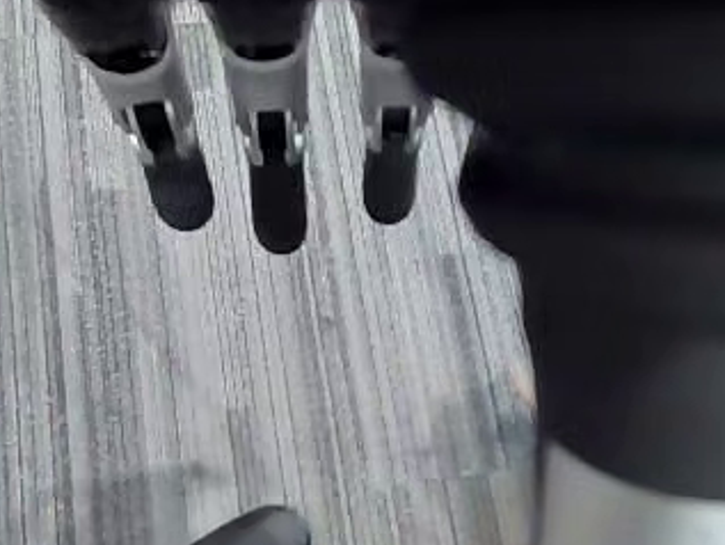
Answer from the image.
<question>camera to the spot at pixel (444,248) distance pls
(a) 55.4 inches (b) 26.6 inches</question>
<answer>(b) 26.6 inches</answer>
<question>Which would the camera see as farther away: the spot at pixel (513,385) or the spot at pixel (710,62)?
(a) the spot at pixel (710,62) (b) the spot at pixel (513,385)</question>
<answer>(b) the spot at pixel (513,385)</answer>
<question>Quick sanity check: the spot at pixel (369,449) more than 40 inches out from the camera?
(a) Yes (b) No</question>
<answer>(b) No</answer>
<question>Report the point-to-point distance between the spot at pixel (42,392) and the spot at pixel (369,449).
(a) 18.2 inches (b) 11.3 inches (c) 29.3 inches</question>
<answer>(b) 11.3 inches</answer>
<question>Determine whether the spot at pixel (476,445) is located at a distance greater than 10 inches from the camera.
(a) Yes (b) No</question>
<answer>(a) Yes</answer>
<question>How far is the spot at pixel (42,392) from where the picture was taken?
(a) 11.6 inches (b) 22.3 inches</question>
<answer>(b) 22.3 inches</answer>
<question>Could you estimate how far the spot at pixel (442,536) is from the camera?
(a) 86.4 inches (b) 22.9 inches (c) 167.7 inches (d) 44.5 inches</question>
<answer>(b) 22.9 inches</answer>
